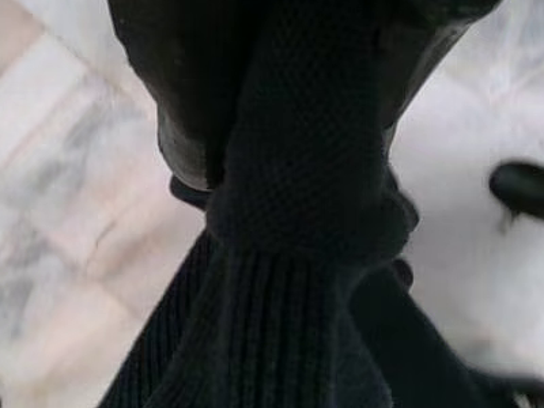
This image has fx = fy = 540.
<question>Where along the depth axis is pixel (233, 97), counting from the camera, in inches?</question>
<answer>The camera is 2.6 in from pixel (233, 97).</answer>
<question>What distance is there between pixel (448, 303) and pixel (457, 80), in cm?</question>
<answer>About 30.6 cm, straight-line.</answer>
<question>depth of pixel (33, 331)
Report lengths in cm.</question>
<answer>It's 88.4 cm away.</answer>
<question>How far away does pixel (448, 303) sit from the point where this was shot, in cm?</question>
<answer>About 76.8 cm.</answer>
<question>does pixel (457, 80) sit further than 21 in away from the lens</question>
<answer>Yes.</answer>
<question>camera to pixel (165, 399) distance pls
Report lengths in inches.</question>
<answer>Looks like 2.6 in.</answer>
